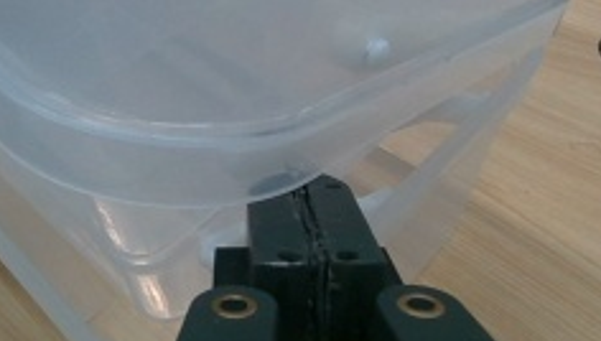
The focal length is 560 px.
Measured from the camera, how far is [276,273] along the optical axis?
0.083 m

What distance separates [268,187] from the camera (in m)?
0.121

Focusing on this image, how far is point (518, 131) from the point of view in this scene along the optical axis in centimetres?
31.4

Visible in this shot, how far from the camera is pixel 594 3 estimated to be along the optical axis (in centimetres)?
39.5

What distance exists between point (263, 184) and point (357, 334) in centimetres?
4.6

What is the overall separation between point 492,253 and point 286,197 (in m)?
0.169

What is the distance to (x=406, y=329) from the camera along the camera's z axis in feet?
0.227

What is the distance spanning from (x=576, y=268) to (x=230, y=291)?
224 millimetres

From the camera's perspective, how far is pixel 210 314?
7.1 cm

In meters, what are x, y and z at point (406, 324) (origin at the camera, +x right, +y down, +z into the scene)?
(0.013, 0.019, 0.070)

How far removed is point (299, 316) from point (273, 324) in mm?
14

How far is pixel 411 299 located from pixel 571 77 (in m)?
0.312

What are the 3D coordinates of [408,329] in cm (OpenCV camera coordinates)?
(1.3, 2.0, 6.9)

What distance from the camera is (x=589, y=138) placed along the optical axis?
0.310 meters

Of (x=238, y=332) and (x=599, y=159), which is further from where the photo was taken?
(x=599, y=159)

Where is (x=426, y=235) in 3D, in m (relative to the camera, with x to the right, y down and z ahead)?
(0.053, 0.028, 0.242)

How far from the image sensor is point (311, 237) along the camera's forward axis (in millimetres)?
93

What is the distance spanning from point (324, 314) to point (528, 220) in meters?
0.217

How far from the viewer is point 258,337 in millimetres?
67
